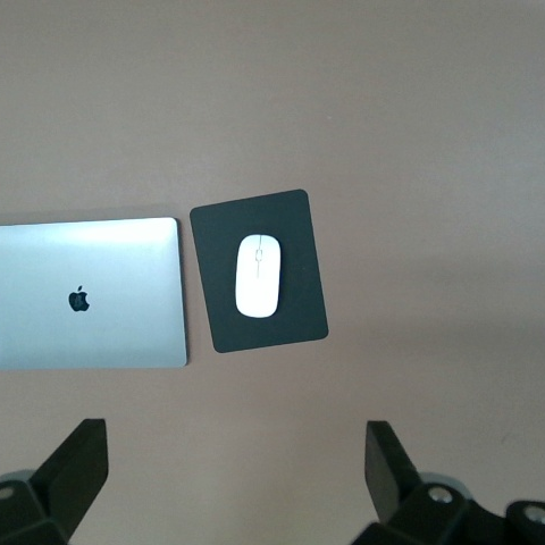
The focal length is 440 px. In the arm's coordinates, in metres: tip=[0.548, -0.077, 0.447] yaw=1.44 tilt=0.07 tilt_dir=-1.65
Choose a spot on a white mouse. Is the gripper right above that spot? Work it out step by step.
White mouse: pixel (258, 254)
Going straight down, the gripper lands at: (279, 293)
Offset right in the picture ≈ -0.026 m
Offset up in the picture ≈ 0.053 m
Picture right, in the arm's axes = (cos(yaw), sin(yaw)) = (cos(1.44), sin(1.44)) = (0.130, 0.991)
Picture up, in the arm's axes = (-sin(yaw), cos(yaw)) = (-0.991, 0.130)
Move = offset right × picture right + offset up × picture up = -0.026 × (0.130, 0.991) + 0.053 × (-0.991, 0.130) = (-0.056, -0.019) m
Target = tip + move = (0.548, -0.077) + (-0.056, -0.019) = (0.492, -0.096) m
Length of the move = √((-0.056)² + (-0.019)²) = 0.059 m
Lined up (within 0.02 m)? 0.059 ≥ 0.02, so no
